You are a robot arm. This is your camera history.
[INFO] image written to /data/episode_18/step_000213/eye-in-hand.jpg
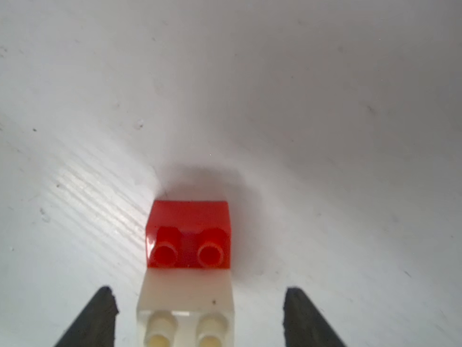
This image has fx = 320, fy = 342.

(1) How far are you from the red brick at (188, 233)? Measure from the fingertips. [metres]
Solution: 0.024 metres.
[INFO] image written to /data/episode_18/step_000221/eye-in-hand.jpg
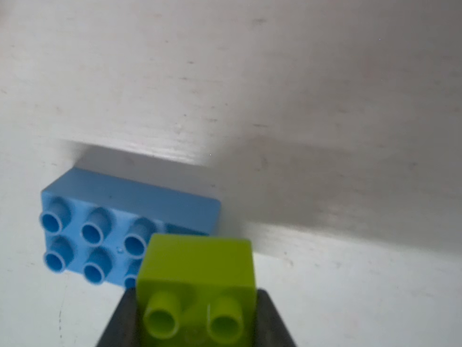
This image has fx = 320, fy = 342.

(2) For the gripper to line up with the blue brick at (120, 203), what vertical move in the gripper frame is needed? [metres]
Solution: 0.015 metres up.
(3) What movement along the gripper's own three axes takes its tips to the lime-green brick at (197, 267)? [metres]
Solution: 0.001 metres to the right, 0.017 metres up, 0.001 metres back.
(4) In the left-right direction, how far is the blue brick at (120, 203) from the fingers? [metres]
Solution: 0.026 metres to the left.
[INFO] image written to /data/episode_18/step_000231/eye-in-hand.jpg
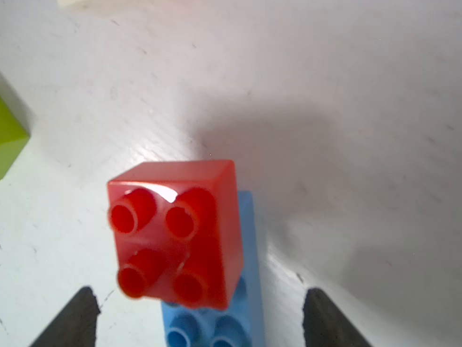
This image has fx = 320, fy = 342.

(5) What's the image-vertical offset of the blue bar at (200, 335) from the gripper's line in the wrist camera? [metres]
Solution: 0.016 metres down.
